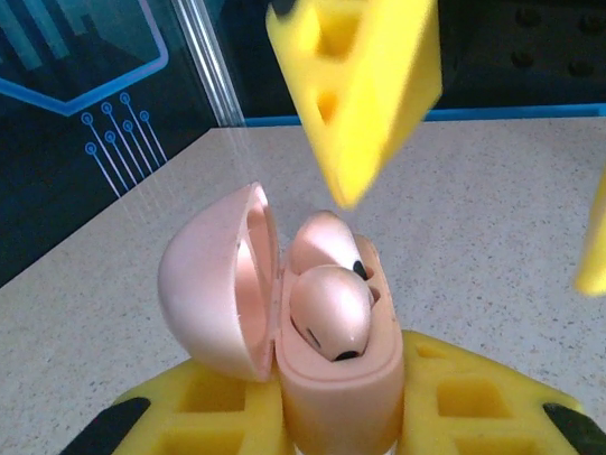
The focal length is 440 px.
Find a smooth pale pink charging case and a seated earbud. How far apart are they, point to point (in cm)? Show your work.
Smooth pale pink charging case: pixel (223, 281), depth ≈ 5.7 cm
Seated earbud: pixel (331, 302), depth ≈ 6.3 cm
Difference across the image ≈ 1.5 cm
Depth difference = 6.3 - 5.7 = 0.6 cm
Distance = √(difference across the image² + depth difference²) = √(1.5² + 0.6²) = 1.6 cm
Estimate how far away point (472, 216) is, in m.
0.445
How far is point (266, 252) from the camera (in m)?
0.075
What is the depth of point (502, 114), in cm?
64.3
